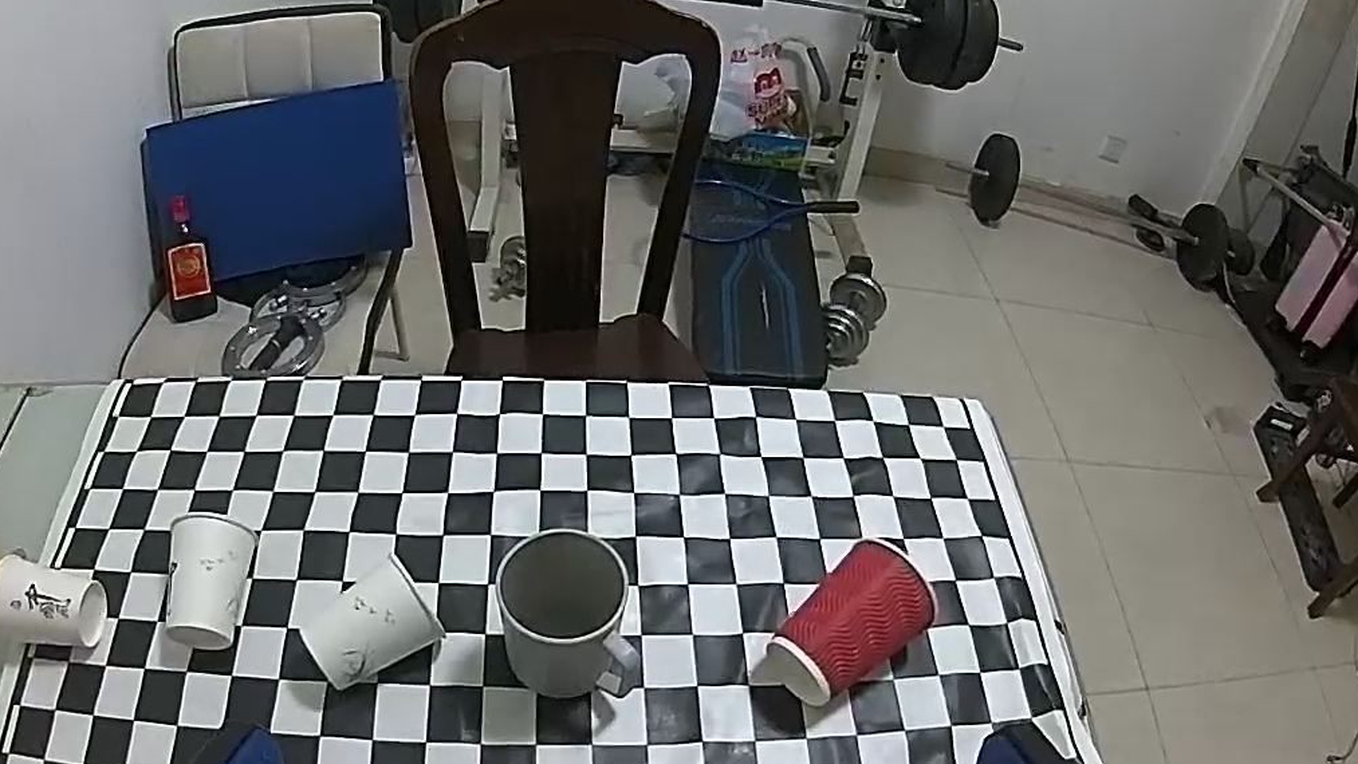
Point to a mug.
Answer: column 563, row 611
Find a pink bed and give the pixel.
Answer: no pink bed in view
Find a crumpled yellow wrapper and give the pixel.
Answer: no crumpled yellow wrapper in this image
